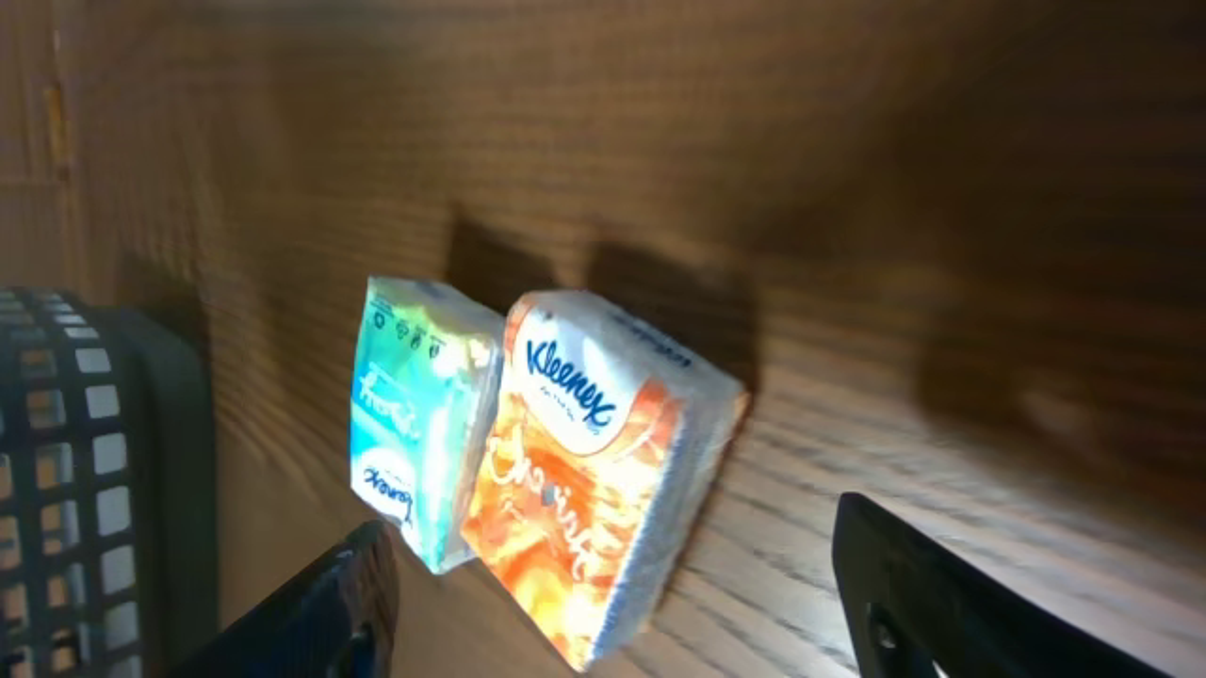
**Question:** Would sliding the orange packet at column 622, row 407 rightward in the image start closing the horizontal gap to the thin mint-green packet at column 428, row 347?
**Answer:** No

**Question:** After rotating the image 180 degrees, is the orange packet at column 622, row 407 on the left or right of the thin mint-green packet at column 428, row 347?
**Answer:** Left

